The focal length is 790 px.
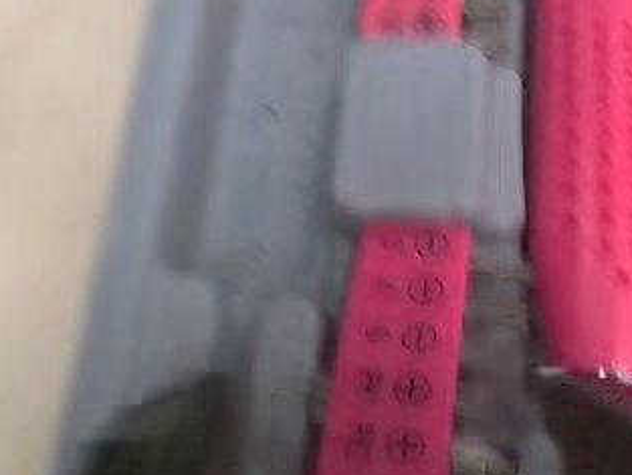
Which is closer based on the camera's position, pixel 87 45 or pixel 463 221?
pixel 463 221

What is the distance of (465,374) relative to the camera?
108mm

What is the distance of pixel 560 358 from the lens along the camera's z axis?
10.6 cm

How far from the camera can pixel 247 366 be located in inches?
4.31

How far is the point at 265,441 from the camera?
105mm

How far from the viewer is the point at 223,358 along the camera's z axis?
11.2cm

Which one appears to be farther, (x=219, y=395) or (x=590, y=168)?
(x=590, y=168)

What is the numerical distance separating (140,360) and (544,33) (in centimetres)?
7.9

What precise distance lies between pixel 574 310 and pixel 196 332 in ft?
0.171

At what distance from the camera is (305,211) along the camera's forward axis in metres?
0.126

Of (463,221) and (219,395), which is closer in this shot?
(219,395)

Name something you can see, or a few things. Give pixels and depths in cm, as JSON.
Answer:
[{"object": "pink bit strip", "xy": [396, 368], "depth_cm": 10.4}]

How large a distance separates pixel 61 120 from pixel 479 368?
0.089 metres

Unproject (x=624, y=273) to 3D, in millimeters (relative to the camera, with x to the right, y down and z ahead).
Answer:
(41, 5, 105)

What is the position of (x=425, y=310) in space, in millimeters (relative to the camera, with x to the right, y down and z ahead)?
(15, 10, 107)

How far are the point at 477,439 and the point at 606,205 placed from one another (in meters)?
0.037

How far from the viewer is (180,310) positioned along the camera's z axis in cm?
11.2

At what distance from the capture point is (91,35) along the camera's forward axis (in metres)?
0.156
